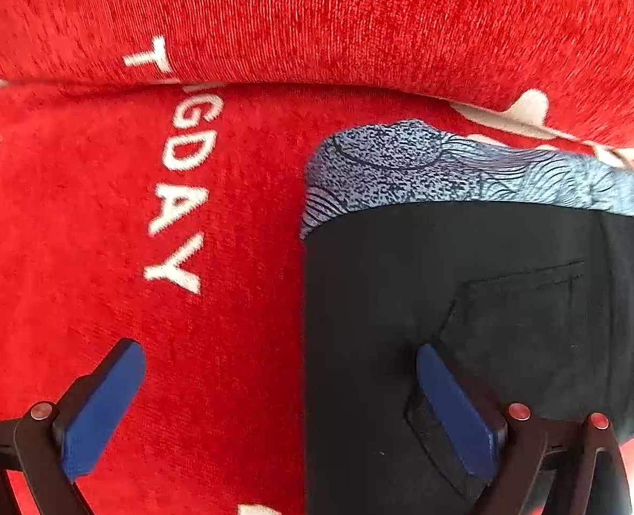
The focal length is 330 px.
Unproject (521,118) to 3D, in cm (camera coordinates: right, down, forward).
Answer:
(16.1, -10.2, 20.0)

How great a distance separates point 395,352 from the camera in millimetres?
113

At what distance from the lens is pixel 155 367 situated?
0.165 meters

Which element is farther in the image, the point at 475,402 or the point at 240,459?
the point at 240,459

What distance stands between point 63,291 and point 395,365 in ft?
0.639

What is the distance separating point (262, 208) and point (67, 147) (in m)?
0.158

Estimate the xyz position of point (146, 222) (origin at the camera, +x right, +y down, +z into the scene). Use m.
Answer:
(-0.102, -0.020, 0.177)

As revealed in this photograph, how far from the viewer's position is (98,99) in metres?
0.189

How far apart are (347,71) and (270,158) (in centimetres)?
7.6

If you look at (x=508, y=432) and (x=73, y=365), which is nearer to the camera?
(x=508, y=432)

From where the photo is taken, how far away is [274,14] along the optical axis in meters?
0.145

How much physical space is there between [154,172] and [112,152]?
0.040m

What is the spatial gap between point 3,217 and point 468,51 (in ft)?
1.131

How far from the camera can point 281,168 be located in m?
0.194

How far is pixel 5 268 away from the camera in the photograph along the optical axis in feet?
0.508

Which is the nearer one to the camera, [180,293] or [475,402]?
[475,402]

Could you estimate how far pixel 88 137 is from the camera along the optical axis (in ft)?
0.601

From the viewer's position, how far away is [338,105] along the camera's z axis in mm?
206

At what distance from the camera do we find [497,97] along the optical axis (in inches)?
7.39

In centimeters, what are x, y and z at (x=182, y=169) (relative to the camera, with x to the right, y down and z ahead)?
(-8.2, -5.4, 18.6)

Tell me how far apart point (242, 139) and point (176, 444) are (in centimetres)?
19.3
